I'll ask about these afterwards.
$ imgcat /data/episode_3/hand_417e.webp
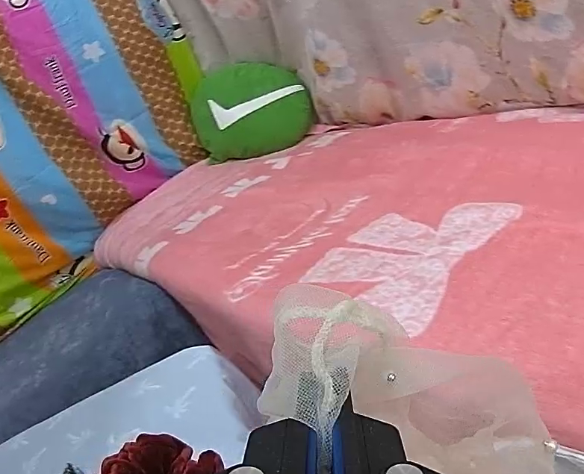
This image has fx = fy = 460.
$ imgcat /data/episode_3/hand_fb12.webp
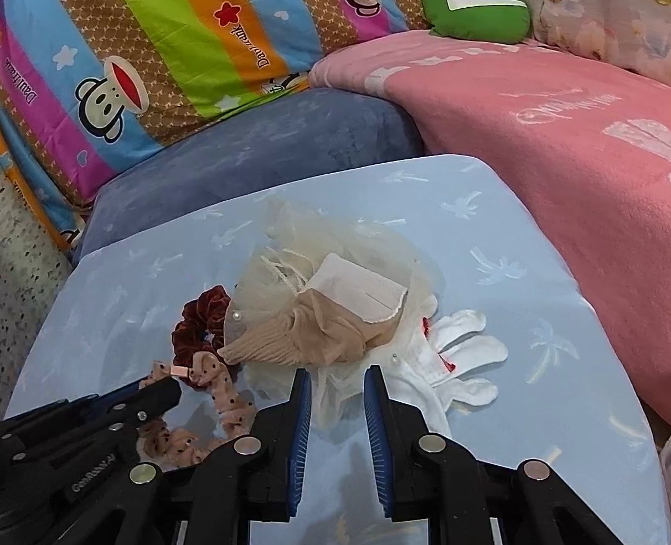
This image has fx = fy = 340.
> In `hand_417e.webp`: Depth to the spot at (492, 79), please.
0.87 metres
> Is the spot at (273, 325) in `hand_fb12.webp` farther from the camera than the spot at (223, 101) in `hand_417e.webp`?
no
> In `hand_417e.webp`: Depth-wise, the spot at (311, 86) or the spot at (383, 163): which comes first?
the spot at (383, 163)
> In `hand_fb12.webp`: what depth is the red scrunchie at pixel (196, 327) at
0.26 metres
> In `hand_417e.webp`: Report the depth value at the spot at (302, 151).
1.14 metres
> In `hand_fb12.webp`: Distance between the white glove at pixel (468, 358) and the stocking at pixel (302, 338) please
0.11 metres
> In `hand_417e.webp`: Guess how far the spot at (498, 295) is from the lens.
0.43 metres
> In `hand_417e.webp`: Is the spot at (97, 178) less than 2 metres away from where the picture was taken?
yes
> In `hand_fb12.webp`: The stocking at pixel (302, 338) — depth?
0.18 metres
